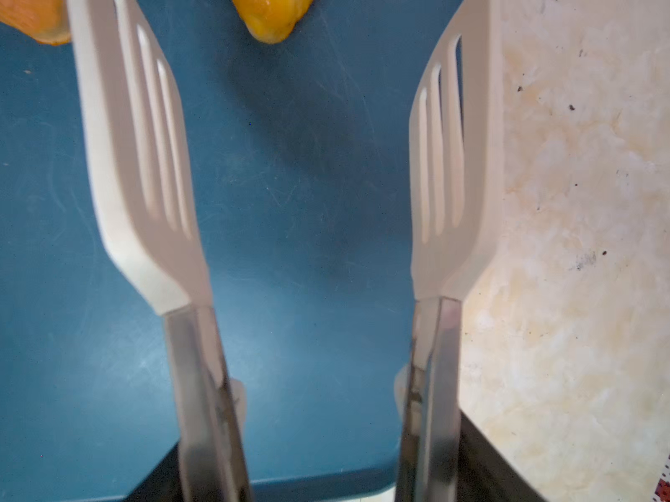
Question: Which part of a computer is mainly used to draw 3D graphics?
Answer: The graphics card (GPU)

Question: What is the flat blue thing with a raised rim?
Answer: It looks like a tray.

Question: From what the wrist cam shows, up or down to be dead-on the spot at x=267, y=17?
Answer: up

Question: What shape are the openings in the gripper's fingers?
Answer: Long, narrow slots

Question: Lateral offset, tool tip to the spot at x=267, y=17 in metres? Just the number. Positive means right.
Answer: -0.02

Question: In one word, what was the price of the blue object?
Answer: Unknown

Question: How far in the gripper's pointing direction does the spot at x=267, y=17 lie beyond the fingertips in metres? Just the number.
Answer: 0.09

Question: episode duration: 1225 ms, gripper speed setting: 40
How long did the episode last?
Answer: 1225 ms

